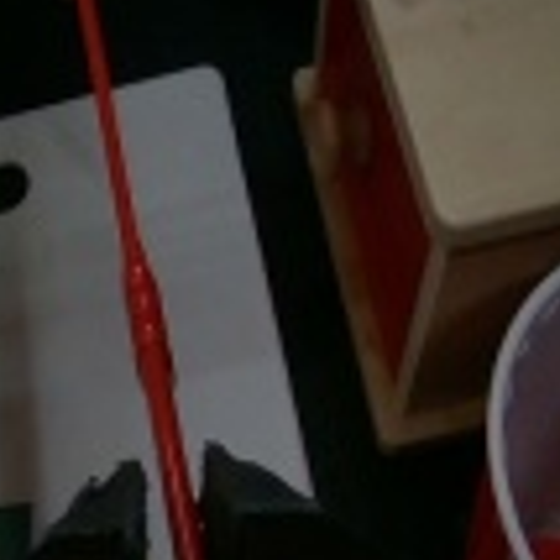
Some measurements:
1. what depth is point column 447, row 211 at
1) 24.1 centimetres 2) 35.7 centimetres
1
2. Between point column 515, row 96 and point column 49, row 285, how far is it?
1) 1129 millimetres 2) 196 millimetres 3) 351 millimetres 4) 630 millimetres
2
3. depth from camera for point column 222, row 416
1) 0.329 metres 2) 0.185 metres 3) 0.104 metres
1
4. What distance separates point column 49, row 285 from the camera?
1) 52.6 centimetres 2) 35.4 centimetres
2
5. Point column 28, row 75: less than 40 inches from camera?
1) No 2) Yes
2
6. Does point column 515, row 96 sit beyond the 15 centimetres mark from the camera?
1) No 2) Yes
2
